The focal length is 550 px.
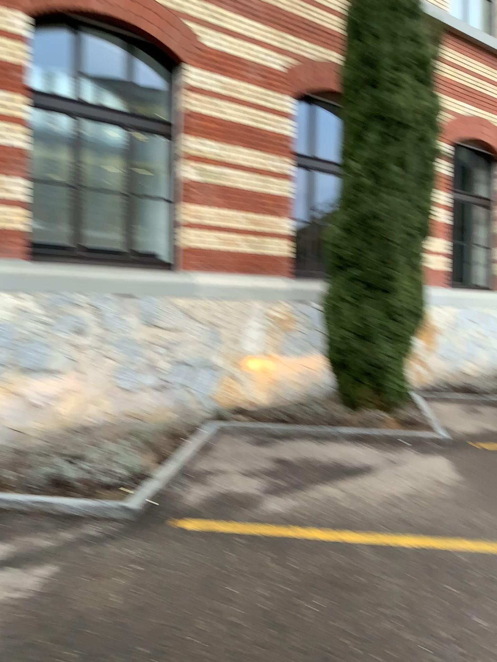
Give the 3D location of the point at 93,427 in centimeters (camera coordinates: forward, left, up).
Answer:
(489, 138, -92)

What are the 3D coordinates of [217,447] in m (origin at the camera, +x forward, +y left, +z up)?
(4.80, 0.26, -1.08)

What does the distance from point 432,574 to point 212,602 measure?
1.15m

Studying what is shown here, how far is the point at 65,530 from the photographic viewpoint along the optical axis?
11.0 ft

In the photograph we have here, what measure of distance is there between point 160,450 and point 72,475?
34.9 inches

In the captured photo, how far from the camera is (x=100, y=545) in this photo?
3.16 m

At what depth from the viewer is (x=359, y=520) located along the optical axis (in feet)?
11.4

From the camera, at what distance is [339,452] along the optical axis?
187 inches

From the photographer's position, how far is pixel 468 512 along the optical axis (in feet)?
12.4

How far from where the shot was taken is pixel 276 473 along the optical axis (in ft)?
14.3

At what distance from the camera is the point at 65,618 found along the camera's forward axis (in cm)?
238

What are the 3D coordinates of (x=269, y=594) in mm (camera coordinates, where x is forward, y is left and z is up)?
(2607, -103, -1289)

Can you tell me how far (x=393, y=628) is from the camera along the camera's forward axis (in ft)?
7.59

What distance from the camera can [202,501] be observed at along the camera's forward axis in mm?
3775

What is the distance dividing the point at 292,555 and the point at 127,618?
999 millimetres
